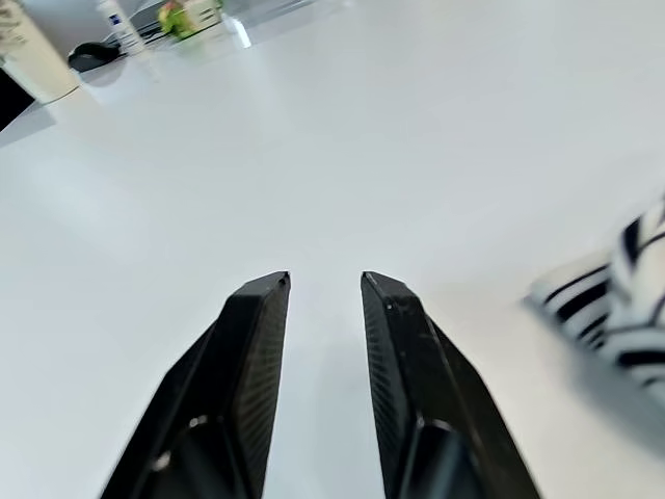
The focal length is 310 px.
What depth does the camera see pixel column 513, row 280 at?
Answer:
roughly 12.2 cm
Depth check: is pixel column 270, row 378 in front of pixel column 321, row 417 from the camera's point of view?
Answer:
yes
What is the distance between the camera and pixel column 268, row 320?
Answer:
roughly 7.4 cm
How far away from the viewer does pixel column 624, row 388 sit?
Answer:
roughly 9.2 cm
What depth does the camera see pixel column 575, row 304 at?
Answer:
roughly 10.7 cm
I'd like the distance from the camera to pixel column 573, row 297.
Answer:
roughly 10.8 cm
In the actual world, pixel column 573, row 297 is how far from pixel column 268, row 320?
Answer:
roughly 10.3 cm
